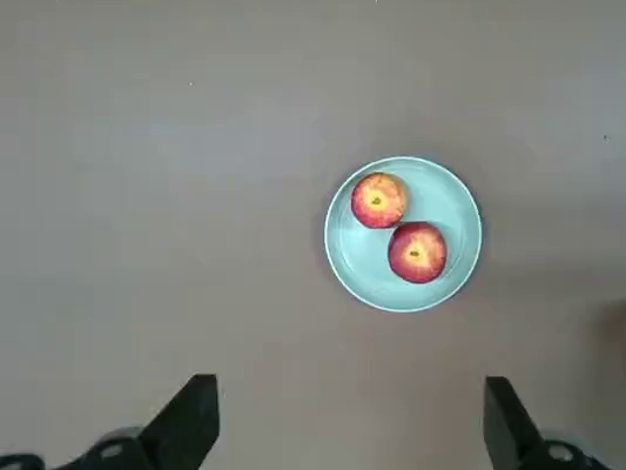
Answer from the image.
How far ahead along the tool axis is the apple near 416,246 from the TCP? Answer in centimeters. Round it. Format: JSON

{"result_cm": 38}

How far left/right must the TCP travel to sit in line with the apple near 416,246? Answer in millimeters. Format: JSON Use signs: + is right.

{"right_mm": 47}

